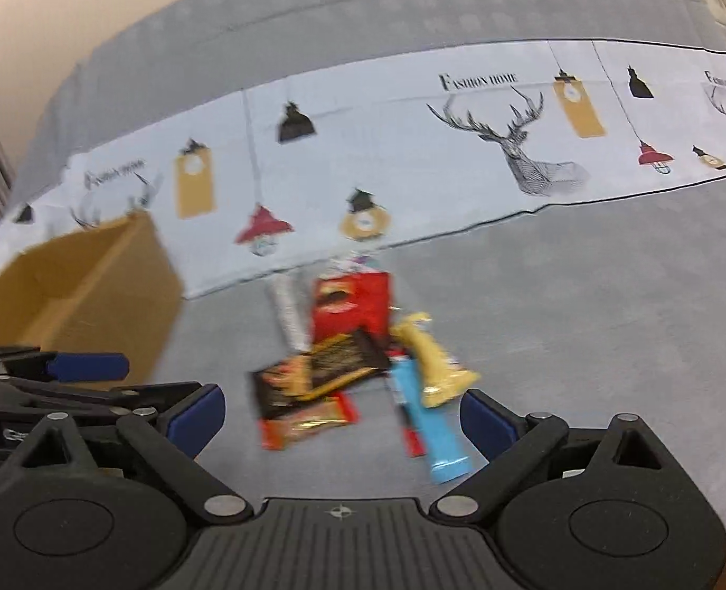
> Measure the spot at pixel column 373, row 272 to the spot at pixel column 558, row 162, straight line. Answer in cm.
31.7 centimeters.
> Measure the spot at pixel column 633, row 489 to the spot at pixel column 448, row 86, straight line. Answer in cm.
59.3 centimeters.
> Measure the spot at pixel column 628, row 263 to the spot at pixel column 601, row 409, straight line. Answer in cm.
19.0 centimeters.
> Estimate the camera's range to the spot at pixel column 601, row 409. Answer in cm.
24.6 centimeters.
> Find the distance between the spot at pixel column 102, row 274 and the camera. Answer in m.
0.320 meters.
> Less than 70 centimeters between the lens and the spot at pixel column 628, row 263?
Yes.
